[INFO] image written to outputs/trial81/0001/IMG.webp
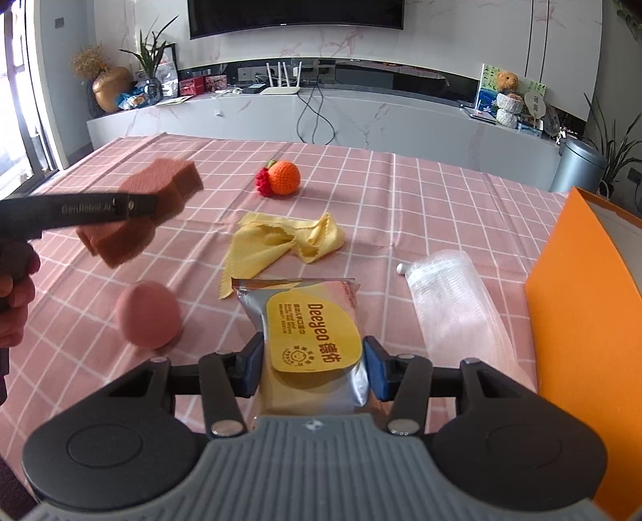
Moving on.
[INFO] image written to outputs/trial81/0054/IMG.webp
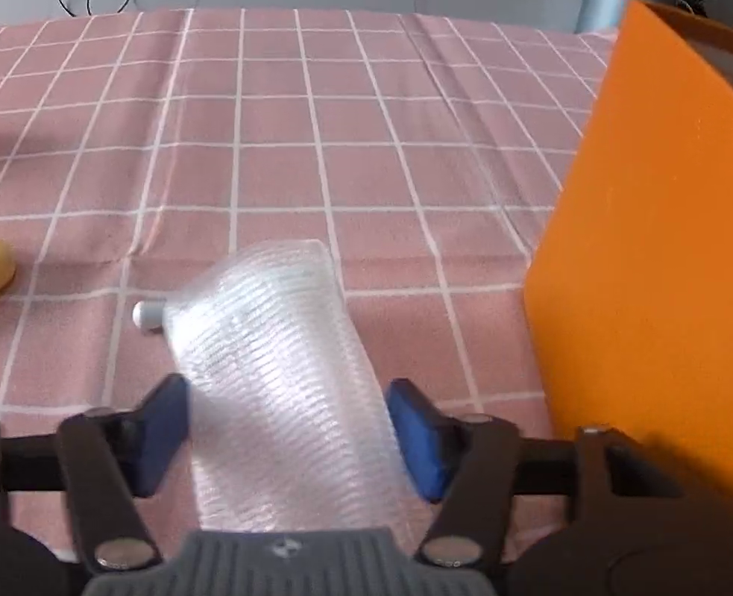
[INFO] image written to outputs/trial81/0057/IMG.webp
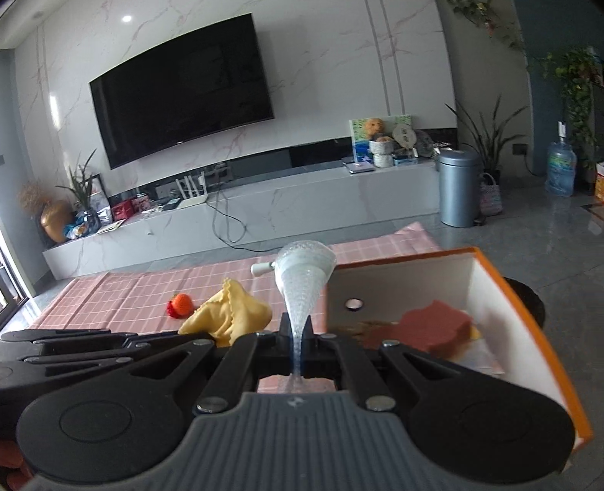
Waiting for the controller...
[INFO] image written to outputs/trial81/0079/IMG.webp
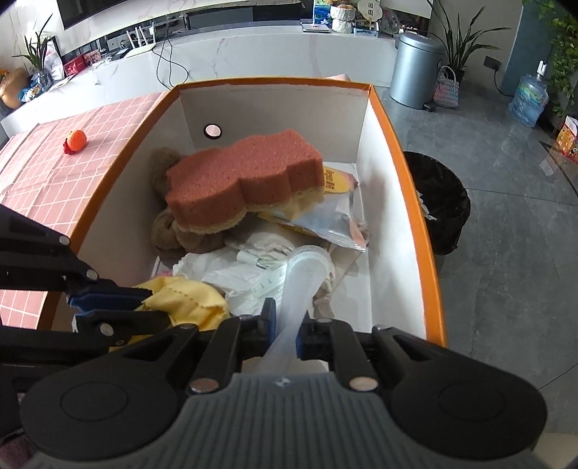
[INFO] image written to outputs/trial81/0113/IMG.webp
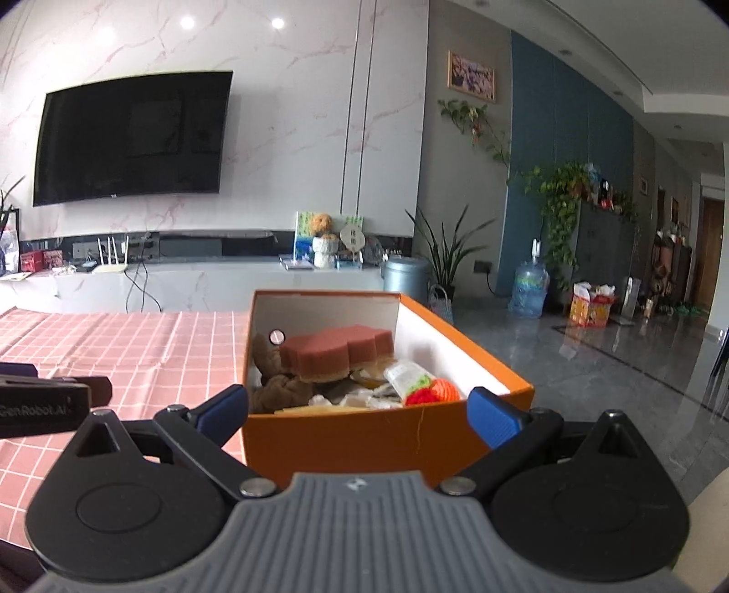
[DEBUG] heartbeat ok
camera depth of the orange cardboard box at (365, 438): 8 inches
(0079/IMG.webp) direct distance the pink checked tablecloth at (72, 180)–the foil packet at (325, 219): 16 inches
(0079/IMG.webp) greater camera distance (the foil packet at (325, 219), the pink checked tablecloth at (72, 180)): the pink checked tablecloth
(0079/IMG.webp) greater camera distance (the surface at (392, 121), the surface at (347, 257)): the surface at (392, 121)
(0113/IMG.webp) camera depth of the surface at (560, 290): 94 inches
